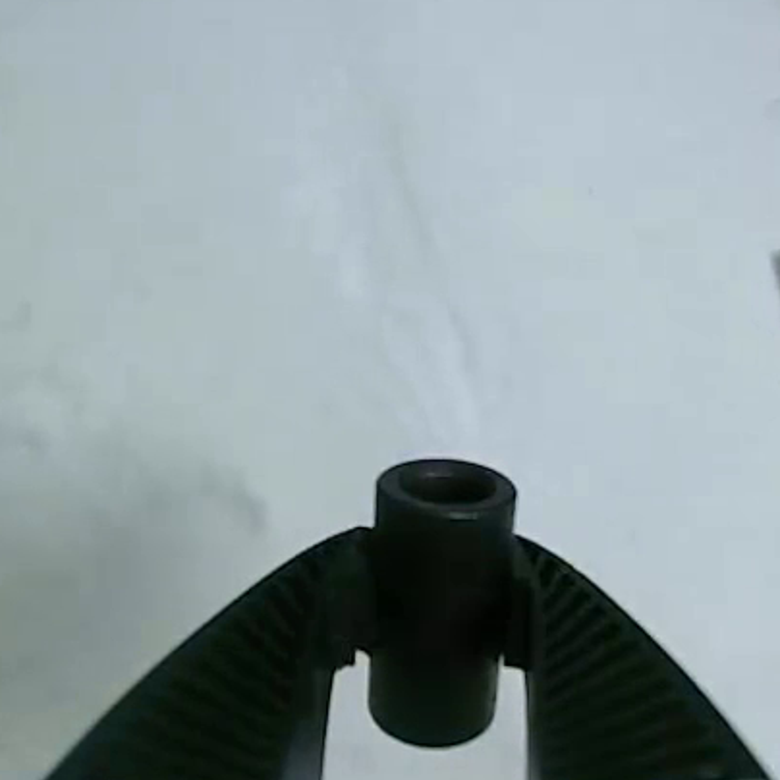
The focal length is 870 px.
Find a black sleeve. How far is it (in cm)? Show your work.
Location: (441, 587)
Edge pixels: (436, 746), (448, 459)
Size in pixels = √((448 - 436)² + (746 - 459)²) = 287 px
Physical size ≈ 4.6 cm
Distance = focal length × physical size / size in pixels = 870 × 4.6 / 287 = 13.9 cm
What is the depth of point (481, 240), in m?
0.260
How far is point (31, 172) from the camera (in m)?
0.259
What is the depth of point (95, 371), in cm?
24.8
